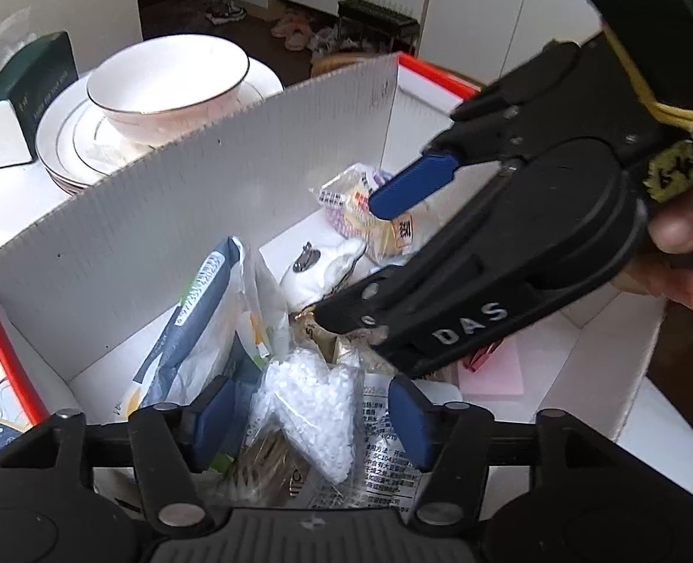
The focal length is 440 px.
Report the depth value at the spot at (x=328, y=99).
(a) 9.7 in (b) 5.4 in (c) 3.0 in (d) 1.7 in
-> (a) 9.7 in
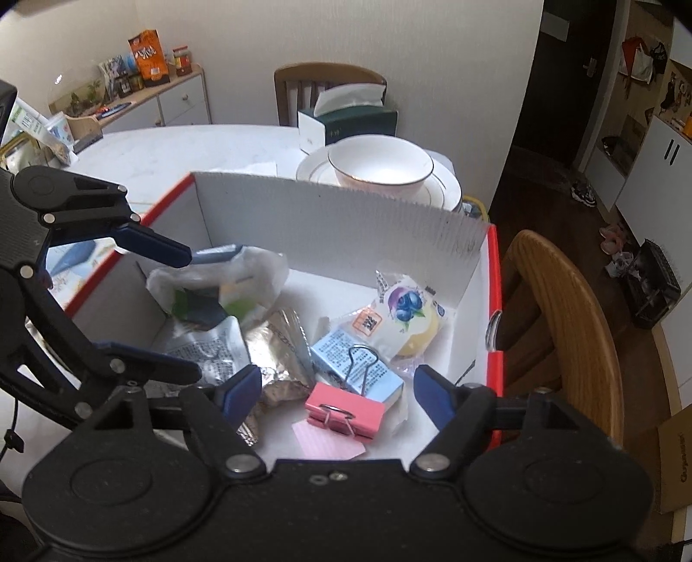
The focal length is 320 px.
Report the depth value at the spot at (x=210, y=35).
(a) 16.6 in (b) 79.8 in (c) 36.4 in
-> (c) 36.4 in
